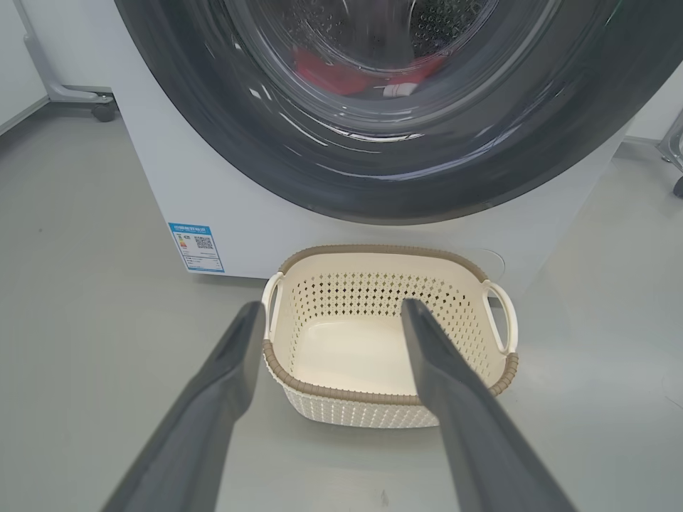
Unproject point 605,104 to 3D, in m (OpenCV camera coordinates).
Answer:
(0.242, -0.139, 0.326)

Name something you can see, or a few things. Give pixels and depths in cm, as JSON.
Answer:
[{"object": "washing machine", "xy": [200, 199], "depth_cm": 49.3}, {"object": "blue label", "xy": [198, 247], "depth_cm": 56.1}]

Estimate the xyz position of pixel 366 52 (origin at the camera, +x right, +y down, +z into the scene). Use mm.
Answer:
(29, -228, 401)

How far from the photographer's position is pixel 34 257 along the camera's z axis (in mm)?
656

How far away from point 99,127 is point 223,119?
0.933 metres

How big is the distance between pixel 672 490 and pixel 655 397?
14.0 centimetres

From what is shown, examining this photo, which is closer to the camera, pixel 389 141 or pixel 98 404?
pixel 389 141

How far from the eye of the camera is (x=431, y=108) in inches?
15.74

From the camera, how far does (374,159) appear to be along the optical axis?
394mm

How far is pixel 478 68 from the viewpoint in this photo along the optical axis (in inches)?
14.64

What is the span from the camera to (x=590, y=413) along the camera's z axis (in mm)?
500

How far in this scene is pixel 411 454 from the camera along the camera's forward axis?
446mm

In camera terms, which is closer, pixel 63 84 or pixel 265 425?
pixel 265 425

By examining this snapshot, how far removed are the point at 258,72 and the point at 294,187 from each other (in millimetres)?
126

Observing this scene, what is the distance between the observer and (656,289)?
69.2cm

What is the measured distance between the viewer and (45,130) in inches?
40.42

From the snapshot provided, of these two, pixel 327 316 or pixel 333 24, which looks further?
pixel 327 316

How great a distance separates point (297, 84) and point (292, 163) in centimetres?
8.9
